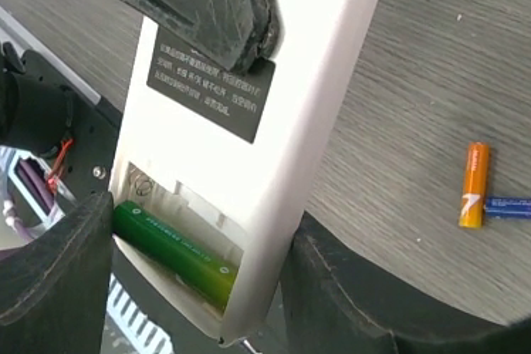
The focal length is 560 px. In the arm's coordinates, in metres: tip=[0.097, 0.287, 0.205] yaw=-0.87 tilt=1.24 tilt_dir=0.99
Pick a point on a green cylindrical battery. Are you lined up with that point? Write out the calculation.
Green cylindrical battery: pixel (173, 248)
Going straight down, the gripper lands at: (196, 214)
Gap right in the picture ≈ 0.009 m, ignoring height (the point only appears left of the landing spot because of the viewpoint)
Gap up in the picture ≈ -0.010 m
Picture right, in the arm's axes = (cos(yaw), sin(yaw)) = (cos(-0.87), sin(-0.87)) = (0.645, -0.764)
Picture up, in the arm's axes = (-sin(yaw), cos(yaw)) = (0.764, 0.645)
Move = gap right × picture right + gap up × picture up = 0.009 × (0.645, -0.764) + (-0.010) × (0.764, 0.645) = (-0.002, -0.013) m
Target = tip + move = (0.097, 0.287) + (-0.002, -0.013) = (0.095, 0.274) m
Length of the move = √((-0.002)² + (-0.013)²) = 0.013 m
Lined up (within 0.02 m)? 0.013 < 0.02, so yes
